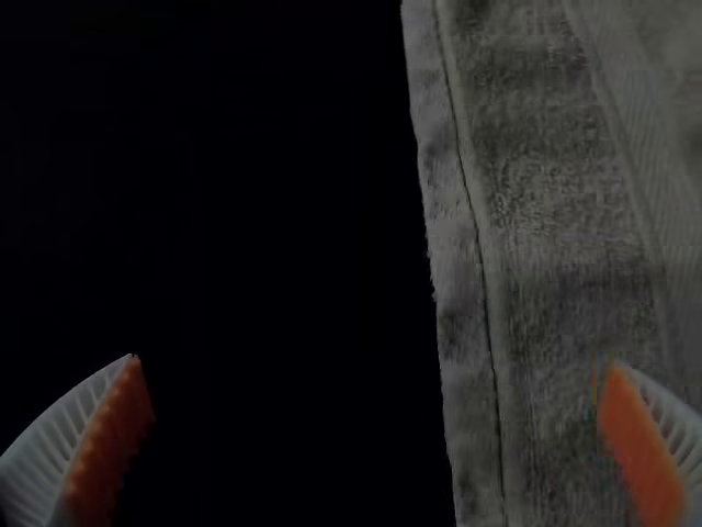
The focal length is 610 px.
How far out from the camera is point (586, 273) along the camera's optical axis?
0.560 feet

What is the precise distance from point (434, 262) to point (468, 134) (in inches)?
1.82

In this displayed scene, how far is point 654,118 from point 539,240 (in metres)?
0.07

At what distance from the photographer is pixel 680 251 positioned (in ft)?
0.56

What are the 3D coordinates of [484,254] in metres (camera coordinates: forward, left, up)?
(0.176, -0.031, 0.006)

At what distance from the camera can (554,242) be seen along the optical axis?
0.575ft

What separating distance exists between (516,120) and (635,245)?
0.188 ft

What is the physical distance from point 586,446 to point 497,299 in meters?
0.05

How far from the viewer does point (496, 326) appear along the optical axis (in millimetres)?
167

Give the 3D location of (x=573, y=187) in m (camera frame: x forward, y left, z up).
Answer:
(0.181, -0.062, 0.028)

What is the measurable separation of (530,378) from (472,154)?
73 millimetres

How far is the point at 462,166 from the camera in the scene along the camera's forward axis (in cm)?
18.8

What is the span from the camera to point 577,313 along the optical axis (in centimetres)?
16.7

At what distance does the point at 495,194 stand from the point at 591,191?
3.2cm

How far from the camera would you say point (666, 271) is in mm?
169

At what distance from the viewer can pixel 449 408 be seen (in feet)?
0.53

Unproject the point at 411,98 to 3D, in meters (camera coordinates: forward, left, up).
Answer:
(0.198, -0.011, 0.060)

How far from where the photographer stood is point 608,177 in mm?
181
